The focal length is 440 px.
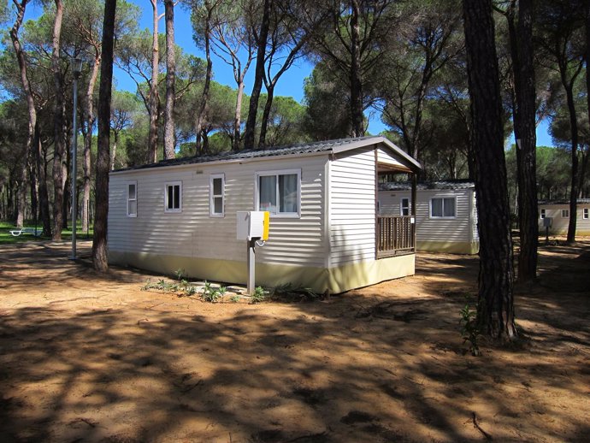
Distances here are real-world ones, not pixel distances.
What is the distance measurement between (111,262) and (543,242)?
20322mm

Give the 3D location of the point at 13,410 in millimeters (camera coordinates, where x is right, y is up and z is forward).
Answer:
(-1906, -1281, 2961)

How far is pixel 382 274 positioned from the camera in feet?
31.3

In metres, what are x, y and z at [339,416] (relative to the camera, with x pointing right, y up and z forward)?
(0.31, -1.36, 3.06)

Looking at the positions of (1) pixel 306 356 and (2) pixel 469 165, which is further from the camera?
(2) pixel 469 165

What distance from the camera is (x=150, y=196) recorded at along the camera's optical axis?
10.9 m

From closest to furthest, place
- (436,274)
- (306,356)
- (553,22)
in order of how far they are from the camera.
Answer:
(306,356)
(436,274)
(553,22)

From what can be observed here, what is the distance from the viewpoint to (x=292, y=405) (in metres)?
3.21

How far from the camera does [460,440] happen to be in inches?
107

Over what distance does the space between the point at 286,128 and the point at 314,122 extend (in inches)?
184

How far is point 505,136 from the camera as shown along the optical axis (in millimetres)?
27984

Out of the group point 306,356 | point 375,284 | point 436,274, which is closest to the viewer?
point 306,356

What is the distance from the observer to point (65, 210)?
27234mm

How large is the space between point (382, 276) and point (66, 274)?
7.00 metres

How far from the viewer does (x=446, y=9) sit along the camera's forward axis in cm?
1741

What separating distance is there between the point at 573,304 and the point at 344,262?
149 inches

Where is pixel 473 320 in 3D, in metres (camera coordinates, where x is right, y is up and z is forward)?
(2.14, -1.18, 5.25)

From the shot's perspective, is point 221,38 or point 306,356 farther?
point 221,38

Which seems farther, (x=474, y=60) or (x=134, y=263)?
(x=134, y=263)

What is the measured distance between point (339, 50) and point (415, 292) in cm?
1318

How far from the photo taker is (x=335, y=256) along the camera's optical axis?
7926 millimetres

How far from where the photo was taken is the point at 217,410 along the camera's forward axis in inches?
121

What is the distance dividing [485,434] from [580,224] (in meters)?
33.0
